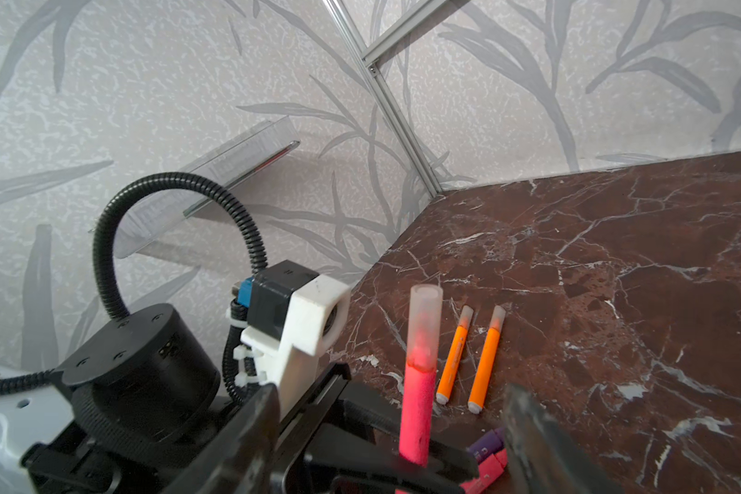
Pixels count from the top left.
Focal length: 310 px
Does `assert z(the orange pen located at [487, 360]) >= z(the translucent pen cap located at [425, 304])` pass, with z the distance along the camera's optical axis?
(A) yes
(B) no
Answer: A
Is the pixel column number of the orange pen located at [487, 360] lower than that of the image's centre column?
(A) yes
(B) no
Answer: B
